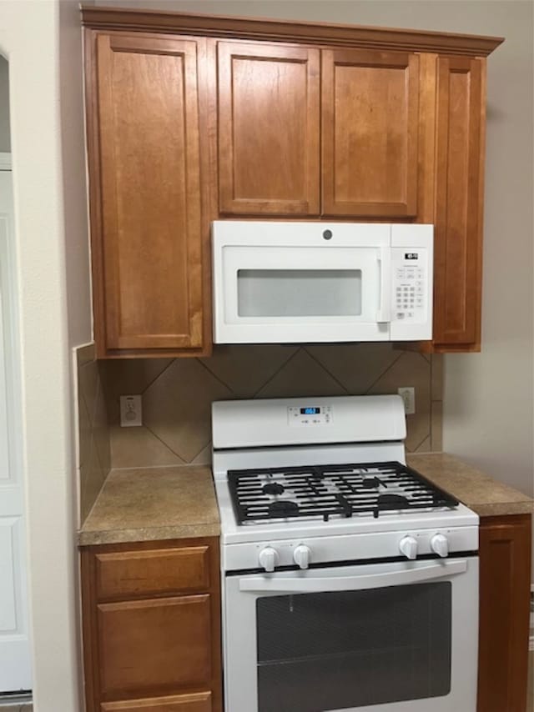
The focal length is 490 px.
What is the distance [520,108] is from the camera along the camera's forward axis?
2037 mm

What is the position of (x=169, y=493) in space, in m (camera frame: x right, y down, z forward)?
(-0.32, 0.46, 1.64)

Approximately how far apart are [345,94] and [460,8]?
861mm

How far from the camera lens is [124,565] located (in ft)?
4.47

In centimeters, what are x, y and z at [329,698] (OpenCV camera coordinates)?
(18, 97, 140)

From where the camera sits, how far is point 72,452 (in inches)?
53.3

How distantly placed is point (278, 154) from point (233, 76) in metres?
0.27

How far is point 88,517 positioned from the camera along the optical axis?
56.5 inches

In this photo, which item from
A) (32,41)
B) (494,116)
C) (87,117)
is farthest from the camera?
(494,116)

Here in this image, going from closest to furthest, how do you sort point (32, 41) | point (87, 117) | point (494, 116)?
1. point (32, 41)
2. point (87, 117)
3. point (494, 116)

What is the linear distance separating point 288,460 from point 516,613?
0.87 m

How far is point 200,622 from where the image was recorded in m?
1.40

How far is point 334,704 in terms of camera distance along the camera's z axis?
140 cm

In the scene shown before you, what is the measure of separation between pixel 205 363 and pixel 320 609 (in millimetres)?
967

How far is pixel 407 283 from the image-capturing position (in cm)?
161

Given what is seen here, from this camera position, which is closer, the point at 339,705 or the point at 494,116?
the point at 339,705

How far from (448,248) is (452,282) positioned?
0.12 meters

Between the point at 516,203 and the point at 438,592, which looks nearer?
the point at 438,592

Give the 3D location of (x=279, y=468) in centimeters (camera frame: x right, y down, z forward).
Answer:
(4, 42, 183)

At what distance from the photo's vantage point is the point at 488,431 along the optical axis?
2131 millimetres

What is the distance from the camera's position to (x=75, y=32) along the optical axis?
144 centimetres

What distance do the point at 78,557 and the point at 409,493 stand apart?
1.02m

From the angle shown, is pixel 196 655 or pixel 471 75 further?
pixel 471 75
